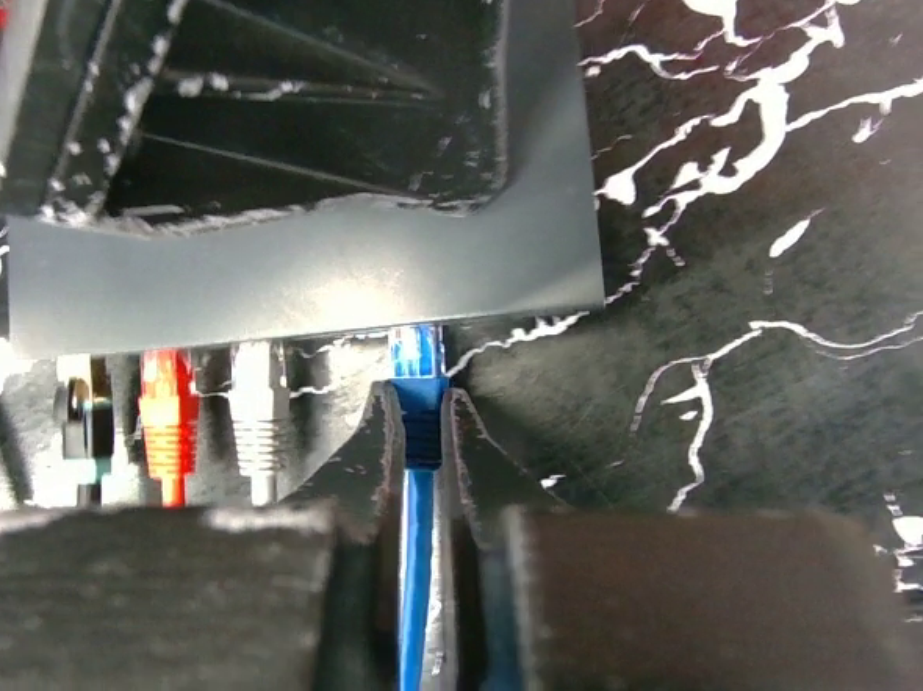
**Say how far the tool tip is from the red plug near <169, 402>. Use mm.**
The red plug near <169, 402> is 69 mm away.

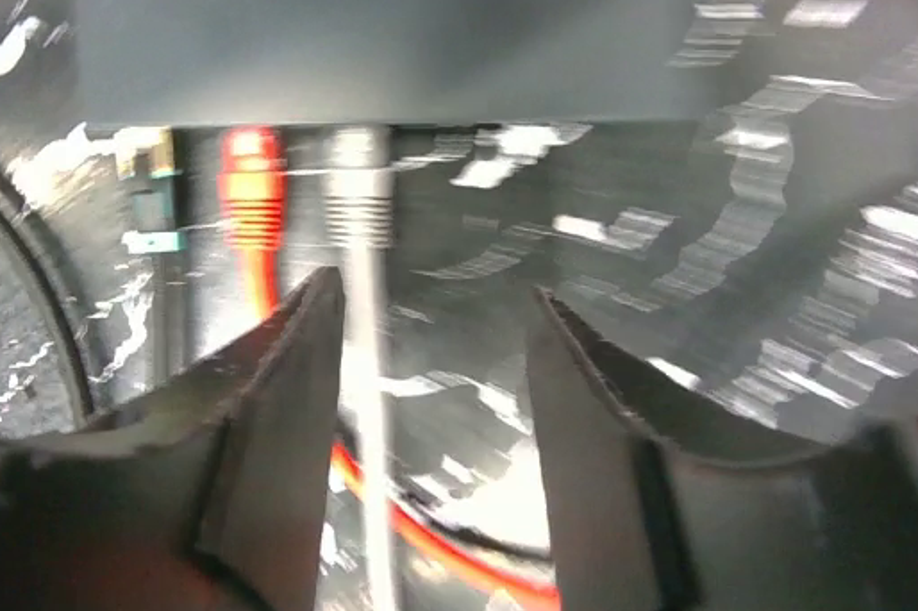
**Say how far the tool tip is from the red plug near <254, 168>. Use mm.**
The red plug near <254, 168> is 67 mm away.

